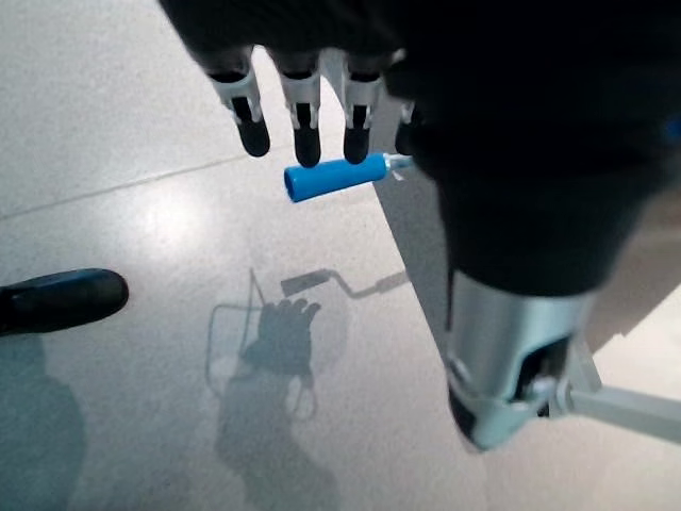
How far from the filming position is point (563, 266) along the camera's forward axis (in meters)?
0.092

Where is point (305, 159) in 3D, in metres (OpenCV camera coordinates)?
(-0.023, -0.063, 0.180)

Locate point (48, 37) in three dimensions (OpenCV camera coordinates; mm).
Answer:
(-414, -329, 452)

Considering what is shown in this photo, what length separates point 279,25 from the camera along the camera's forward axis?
6.9 cm

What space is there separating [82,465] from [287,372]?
262 mm

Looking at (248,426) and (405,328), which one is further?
(405,328)

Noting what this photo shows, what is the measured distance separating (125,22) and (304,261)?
1.436 ft

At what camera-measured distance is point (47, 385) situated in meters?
0.401

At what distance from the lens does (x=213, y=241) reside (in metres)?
0.484

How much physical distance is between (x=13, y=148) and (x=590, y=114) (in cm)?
61.3

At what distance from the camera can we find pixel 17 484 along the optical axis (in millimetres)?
375

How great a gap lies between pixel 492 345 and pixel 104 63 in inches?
24.53

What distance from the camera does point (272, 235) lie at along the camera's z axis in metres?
0.513

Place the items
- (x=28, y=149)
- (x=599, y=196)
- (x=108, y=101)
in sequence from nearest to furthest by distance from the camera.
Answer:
(x=599, y=196)
(x=28, y=149)
(x=108, y=101)

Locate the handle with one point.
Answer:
(331, 179)

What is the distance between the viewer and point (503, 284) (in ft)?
0.334

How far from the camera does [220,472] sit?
44.2 centimetres

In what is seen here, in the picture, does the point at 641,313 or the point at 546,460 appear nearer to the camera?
the point at 546,460
